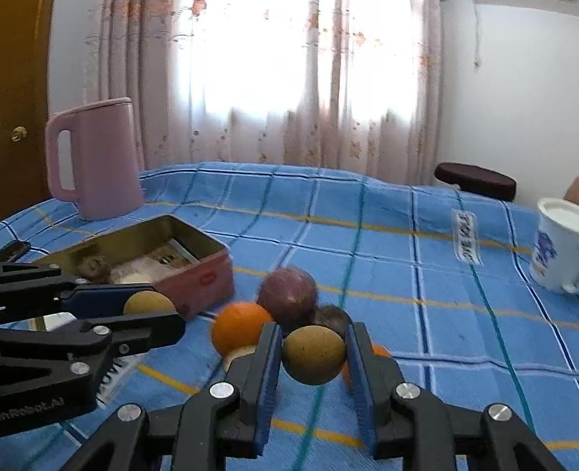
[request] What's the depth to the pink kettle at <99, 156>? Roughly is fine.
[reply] It's 18 inches away.
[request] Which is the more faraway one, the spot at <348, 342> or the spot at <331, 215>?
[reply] The spot at <331, 215> lies farther out.
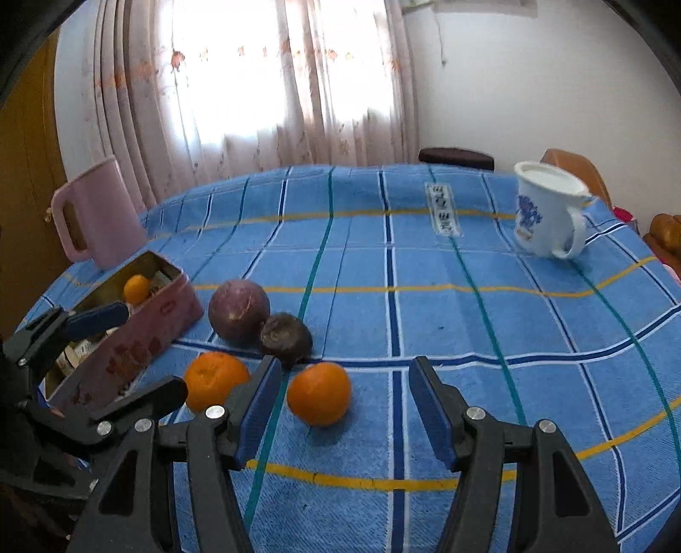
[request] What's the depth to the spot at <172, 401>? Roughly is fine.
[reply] It's 4 inches away.
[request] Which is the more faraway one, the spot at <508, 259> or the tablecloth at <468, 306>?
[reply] The spot at <508, 259> lies farther out.
